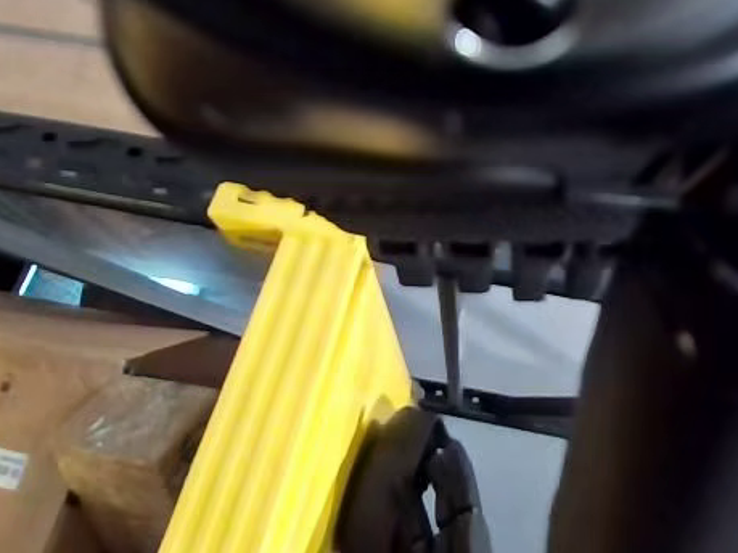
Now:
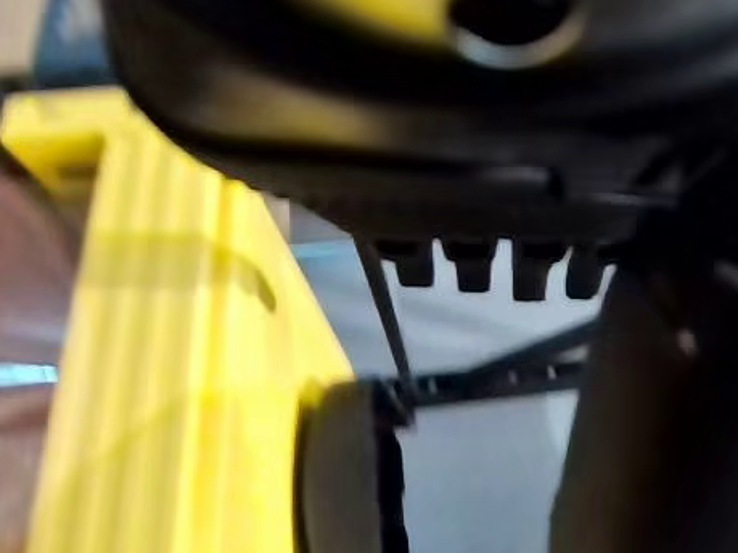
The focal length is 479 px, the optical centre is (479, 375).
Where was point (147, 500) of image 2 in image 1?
[249, 521]
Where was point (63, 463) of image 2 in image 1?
[204, 475]
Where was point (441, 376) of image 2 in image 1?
[487, 394]
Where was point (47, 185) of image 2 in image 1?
[232, 248]
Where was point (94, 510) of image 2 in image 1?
[216, 515]
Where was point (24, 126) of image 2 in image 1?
[228, 205]
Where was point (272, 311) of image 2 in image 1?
[362, 373]
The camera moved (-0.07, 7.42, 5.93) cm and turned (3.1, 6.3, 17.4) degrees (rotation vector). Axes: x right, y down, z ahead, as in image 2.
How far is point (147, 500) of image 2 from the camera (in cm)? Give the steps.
Match in image 1: (249, 521)
Lens distortion: small
With the camera's turn undone = (249, 521) rotated by (-3.1, -6.3, -17.4) degrees = (239, 635)
Parallax in y = 635 - 500 = 135 px
Pixels from centre = 635 - 375 = 260 px
Depth = (focal length × move down - pixels from centre × move ahead) / parallax = (479 × 7.42 - 260 × 5.93) / 135 = (3554.18 - 1541.8) / 135 = 2012.38 / 135 = 14.9 cm
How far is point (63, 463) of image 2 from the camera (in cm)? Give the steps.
Match in image 1: (204, 475)
Lens distortion: small
With the camera's turn undone = (204, 475) rotated by (-3.1, -6.3, -17.4) degrees = (176, 604)
Parallax in y = 604 - 463 = 141 px
Pixels from centre = 604 - 375 = 229 px
Depth = (focal length × move down - pixels from centre × move ahead) / parallax = (479 × 7.42 - 229 × 5.93) / 141 = (3554.18 - 1357.97) / 141 = 2196.21 / 141 = 15.6 cm
